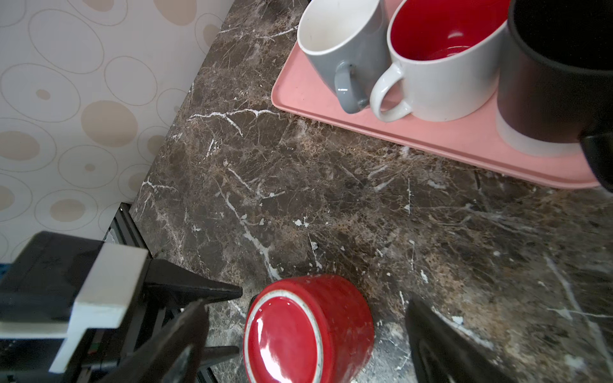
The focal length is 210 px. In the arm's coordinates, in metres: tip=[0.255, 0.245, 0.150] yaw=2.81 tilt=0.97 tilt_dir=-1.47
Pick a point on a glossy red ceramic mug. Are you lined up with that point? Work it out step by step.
Glossy red ceramic mug: pixel (309, 329)
Going straight down, the gripper lands at: (380, 294)
Offset right in the picture ≈ -0.028 m
Offset up in the picture ≈ -0.016 m
Picture right, in the arm's axes = (cos(yaw), sin(yaw)) = (cos(2.81), sin(2.81)) = (-0.946, 0.326)
Picture up, in the arm's axes = (-sin(yaw), cos(yaw)) = (-0.326, -0.946)
Move = offset right × picture right + offset up × picture up = -0.028 × (-0.946, 0.326) + (-0.016) × (-0.326, -0.946) = (0.032, 0.006) m
Target = tip + move = (0.255, 0.245) + (0.032, 0.006) = (0.287, 0.251) m
Length of the move = √(0.032² + 0.006²) = 0.033 m
Lined up (within 0.02 m)? 0.033 ≥ 0.02, so no
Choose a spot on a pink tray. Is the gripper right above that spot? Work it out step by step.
Pink tray: pixel (465, 140)
Going straight down, the gripper lands at: (380, 294)
Offset right in the picture ≈ 0.096 m
Offset up in the picture ≈ 0.125 m
Picture right, in the arm's axes = (cos(yaw), sin(yaw)) = (cos(2.81), sin(2.81)) = (-0.946, 0.326)
Picture up, in the arm's axes = (-sin(yaw), cos(yaw)) = (-0.326, -0.946)
Move = offset right × picture right + offset up × picture up = 0.096 × (-0.946, 0.326) + 0.125 × (-0.326, -0.946) = (-0.132, -0.087) m
Target = tip + move = (0.255, 0.245) + (-0.132, -0.087) = (0.123, 0.158) m
Length of the move = √((-0.132)² + (-0.087)²) = 0.158 m
Lined up (within 0.02 m)? 0.158 ≥ 0.02, so no
